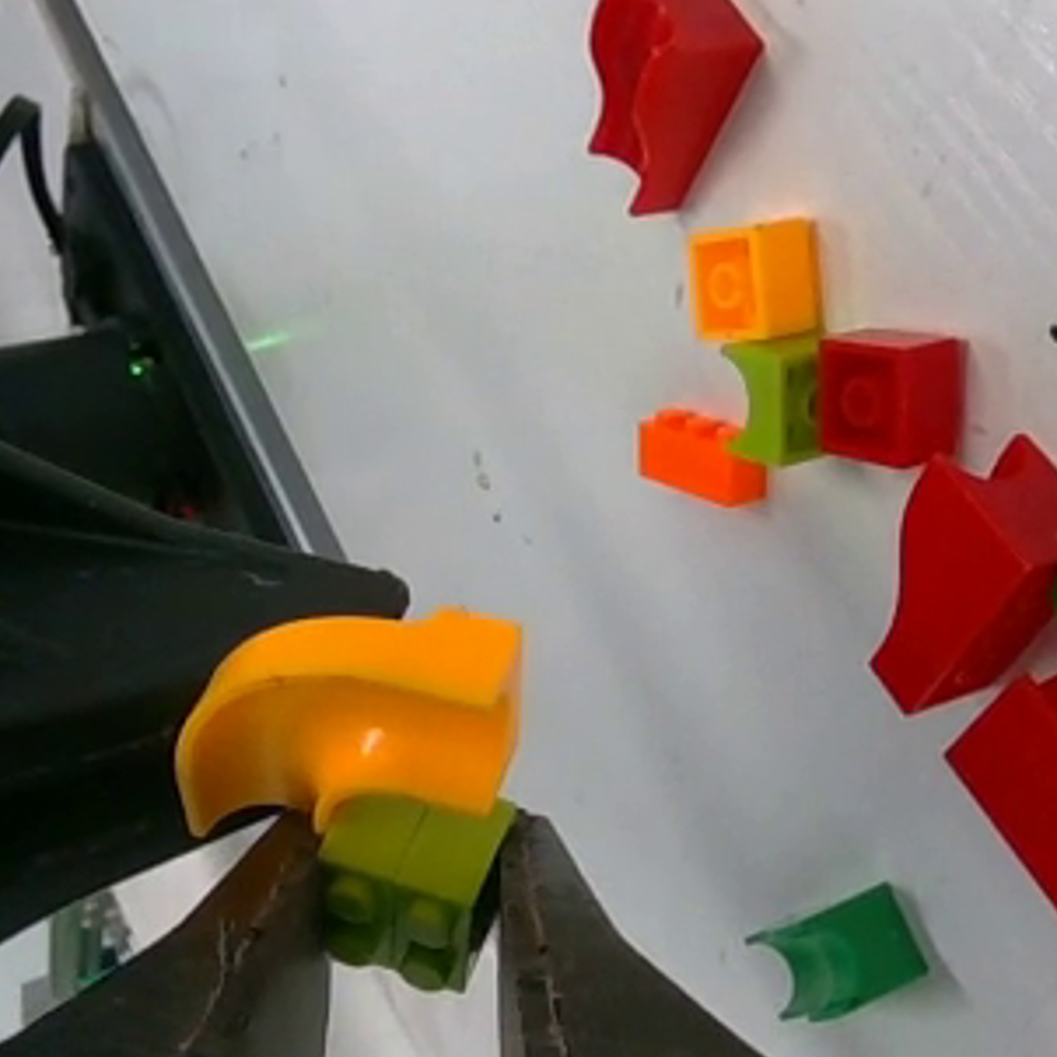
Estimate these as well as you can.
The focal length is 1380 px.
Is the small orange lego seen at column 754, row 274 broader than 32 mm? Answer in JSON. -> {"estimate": false}
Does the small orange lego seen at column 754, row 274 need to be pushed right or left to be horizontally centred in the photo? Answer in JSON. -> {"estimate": "left"}
